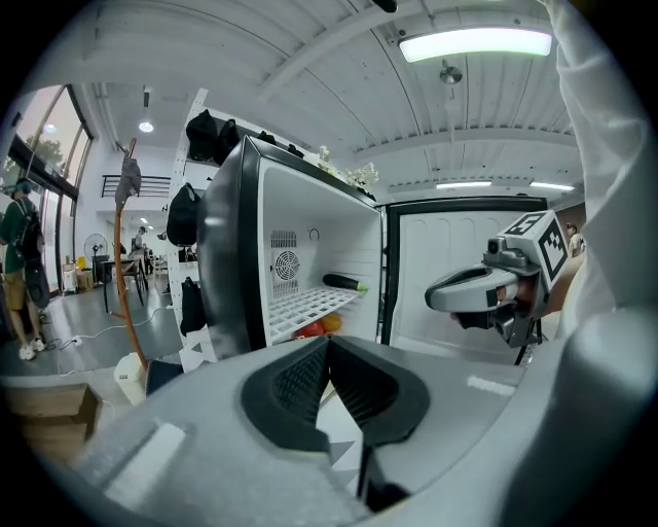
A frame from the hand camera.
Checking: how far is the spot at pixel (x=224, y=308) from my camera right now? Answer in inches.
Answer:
7.6
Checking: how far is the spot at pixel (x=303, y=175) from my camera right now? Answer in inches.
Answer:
7.9
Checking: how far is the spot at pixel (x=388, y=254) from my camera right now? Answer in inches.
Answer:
17.1
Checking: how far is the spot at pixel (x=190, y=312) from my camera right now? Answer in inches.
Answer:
20.7
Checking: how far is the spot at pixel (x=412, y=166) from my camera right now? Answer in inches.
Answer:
111.5
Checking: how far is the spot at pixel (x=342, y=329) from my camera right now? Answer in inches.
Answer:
21.5
